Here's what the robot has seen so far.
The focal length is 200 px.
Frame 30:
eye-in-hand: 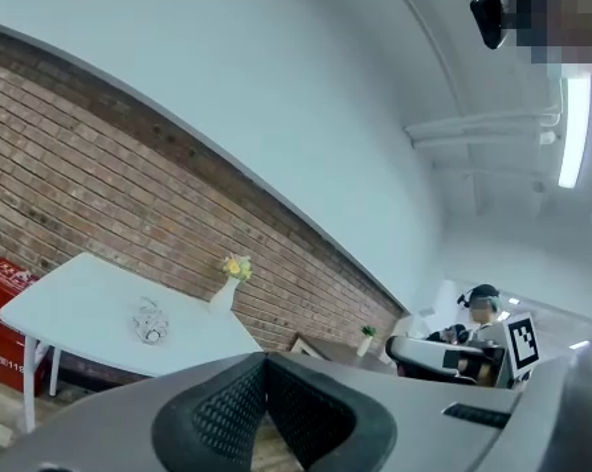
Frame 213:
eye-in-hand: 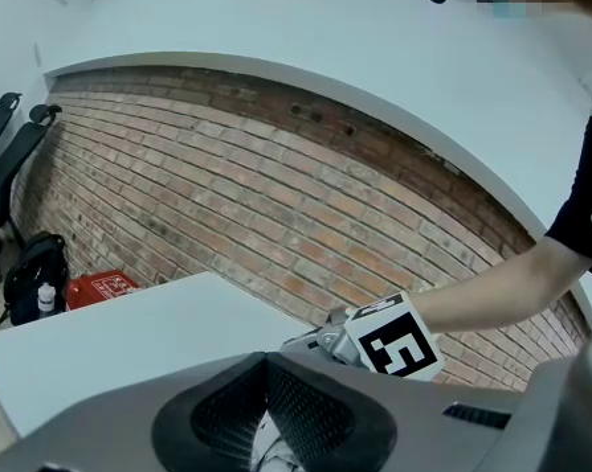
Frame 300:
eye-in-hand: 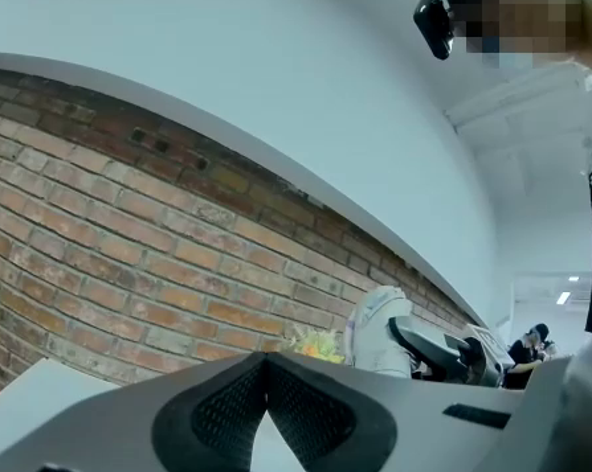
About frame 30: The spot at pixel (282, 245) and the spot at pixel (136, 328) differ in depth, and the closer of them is the spot at pixel (136, 328).
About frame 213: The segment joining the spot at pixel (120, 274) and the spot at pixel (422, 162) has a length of 46 in.
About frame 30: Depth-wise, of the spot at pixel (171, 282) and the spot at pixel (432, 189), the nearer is the spot at pixel (171, 282).
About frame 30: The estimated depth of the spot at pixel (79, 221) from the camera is 21 in.
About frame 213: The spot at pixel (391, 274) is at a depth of 24 in.
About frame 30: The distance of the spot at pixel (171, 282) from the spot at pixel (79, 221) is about 20 in.
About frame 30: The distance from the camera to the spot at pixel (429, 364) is 7 in.
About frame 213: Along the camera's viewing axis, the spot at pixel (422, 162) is 24 in out.
